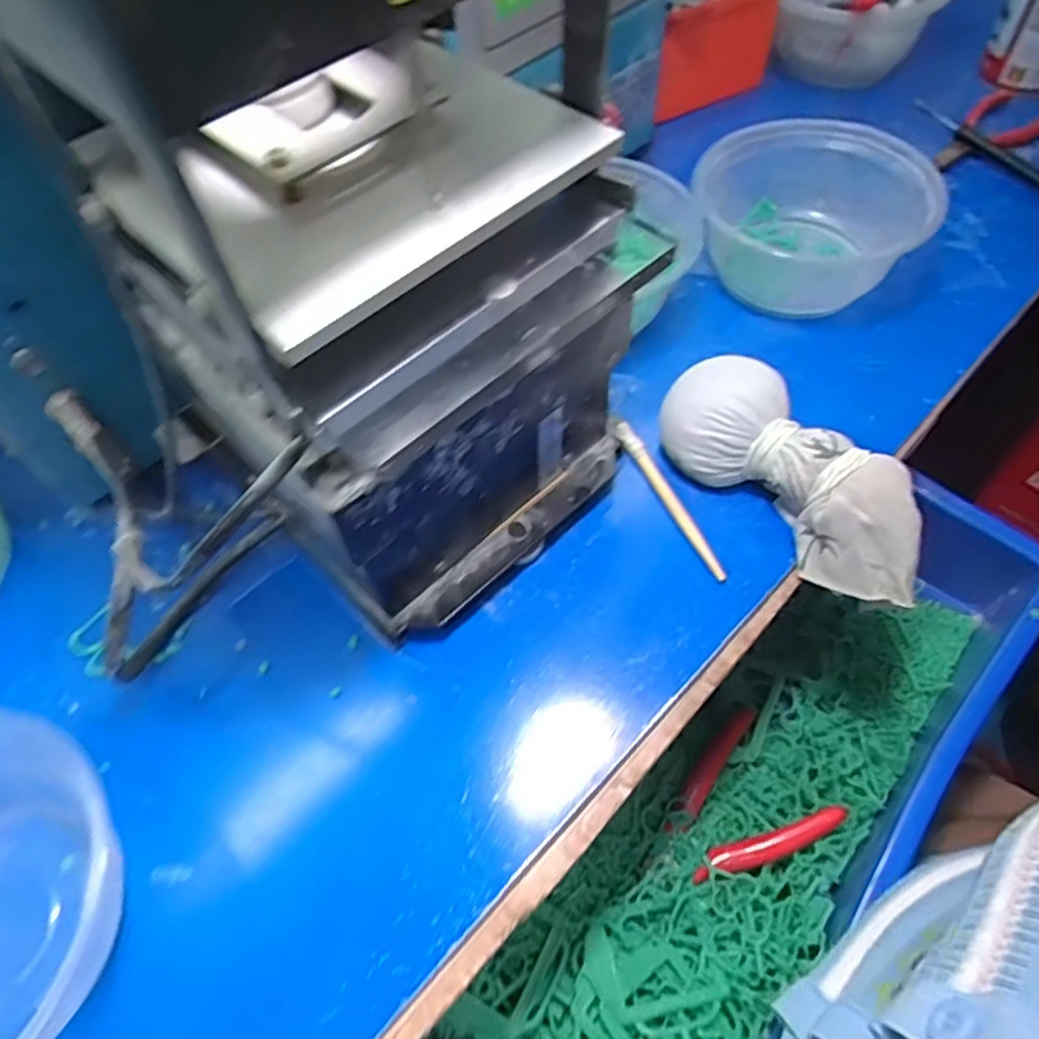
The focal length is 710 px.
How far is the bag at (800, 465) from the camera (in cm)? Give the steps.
Opposite edges: (667, 390), (916, 573)
Physical span: about 14.9 cm
Apparent span = sqrt((916 - 667)^2 + (573 - 390)^2) = 309 px
Distance = focal length * physical span / apparent span = 710 * 14.9 / 309 = 34.2 cm
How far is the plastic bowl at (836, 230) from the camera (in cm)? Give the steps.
Opposite edges: (693, 194), (948, 195)
Physical span: about 15.9 cm
Apparent span = sqrt((948 - 693)^2 + (195 - 194)^2) = 255 px
Distance = focal length * physical span / apparent span = 710 * 15.9 / 255 = 44.3 cm
